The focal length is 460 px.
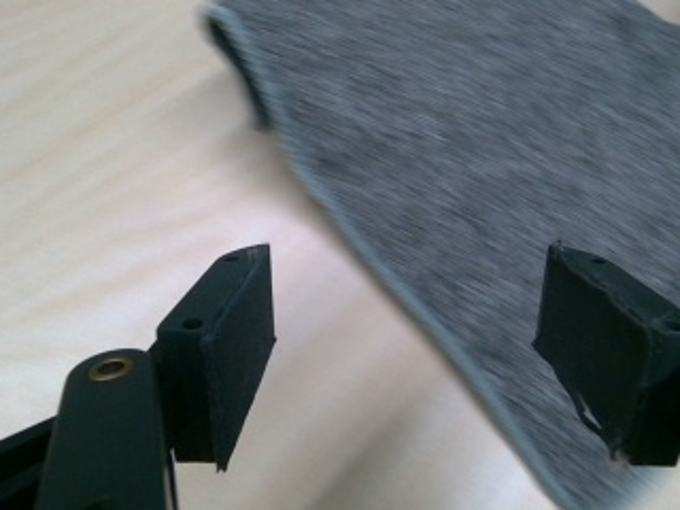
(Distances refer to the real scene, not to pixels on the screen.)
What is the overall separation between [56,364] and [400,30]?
22.0 cm

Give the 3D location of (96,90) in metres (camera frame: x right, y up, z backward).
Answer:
(-0.109, 0.074, -0.214)

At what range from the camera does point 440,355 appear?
159 mm

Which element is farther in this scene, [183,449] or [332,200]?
[332,200]

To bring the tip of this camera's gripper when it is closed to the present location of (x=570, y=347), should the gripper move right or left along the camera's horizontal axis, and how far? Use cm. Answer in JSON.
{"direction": "right", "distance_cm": 2.9}

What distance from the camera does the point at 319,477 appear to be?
139 mm

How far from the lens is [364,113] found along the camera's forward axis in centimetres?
21.6

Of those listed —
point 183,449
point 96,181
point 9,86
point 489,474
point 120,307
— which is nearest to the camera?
point 183,449

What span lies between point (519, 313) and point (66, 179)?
18.3cm

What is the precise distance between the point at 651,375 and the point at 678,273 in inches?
5.70

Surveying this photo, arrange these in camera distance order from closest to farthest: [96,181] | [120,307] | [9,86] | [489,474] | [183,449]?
[183,449], [489,474], [120,307], [96,181], [9,86]

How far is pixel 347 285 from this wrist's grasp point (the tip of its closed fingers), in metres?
0.060

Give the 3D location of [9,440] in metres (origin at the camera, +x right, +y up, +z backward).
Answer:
(-0.043, -0.024, -0.063)

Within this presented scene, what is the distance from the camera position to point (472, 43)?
0.249 metres

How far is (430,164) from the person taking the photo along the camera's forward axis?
0.203 meters

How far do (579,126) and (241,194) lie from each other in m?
0.166

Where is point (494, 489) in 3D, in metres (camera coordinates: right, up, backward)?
(0.047, -0.072, -0.138)

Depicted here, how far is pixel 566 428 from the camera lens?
0.148 metres

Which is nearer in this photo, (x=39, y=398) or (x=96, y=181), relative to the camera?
(x=39, y=398)

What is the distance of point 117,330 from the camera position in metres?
0.158

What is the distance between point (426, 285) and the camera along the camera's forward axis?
0.172m

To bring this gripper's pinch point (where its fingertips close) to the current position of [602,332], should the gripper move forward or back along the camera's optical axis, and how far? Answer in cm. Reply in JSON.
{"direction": "back", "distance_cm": 3.4}

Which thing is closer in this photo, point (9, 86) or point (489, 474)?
point (489, 474)

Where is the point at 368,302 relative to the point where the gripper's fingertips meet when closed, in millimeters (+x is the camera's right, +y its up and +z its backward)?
(-6, -10, -55)

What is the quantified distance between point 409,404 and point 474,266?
60mm

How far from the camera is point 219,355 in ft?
0.242

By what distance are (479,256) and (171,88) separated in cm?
15.8
